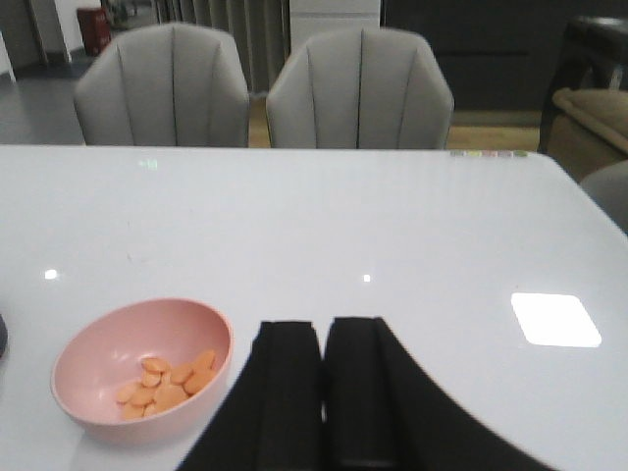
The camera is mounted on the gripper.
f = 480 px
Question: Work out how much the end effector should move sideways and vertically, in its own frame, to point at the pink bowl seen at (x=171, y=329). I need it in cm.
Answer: Left 12.7 cm, down 16.4 cm.

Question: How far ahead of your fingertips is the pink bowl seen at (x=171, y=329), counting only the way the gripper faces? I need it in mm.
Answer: 266 mm.

